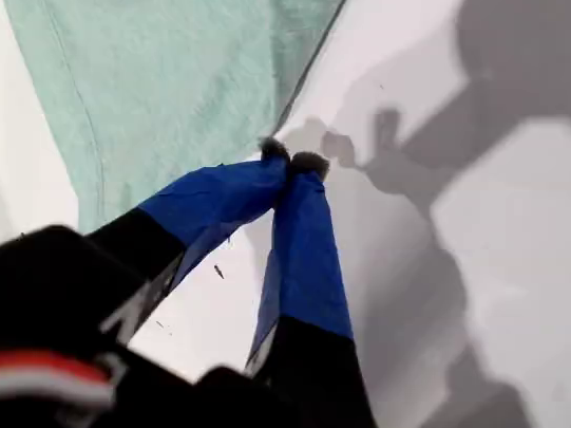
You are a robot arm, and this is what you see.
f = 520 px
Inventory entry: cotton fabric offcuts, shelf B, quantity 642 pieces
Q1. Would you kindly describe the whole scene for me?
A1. A gripper with black fingers wrapped in blue near the dark, fuzzy tips reaches over a white surface. A pale green piece of fabric lies at the upper left, and grey shadows fall across the right side. A few small dark specks are scattered on the surface.

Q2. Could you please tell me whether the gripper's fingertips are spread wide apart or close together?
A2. The fingertips are close together, nearly touching.

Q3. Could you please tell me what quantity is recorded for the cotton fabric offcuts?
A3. 642 pieces

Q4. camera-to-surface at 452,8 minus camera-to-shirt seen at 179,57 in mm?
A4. -55 mm.

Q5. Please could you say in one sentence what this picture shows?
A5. It shows a two-fingered gripper held above a white surface beside a light green piece of fabric.

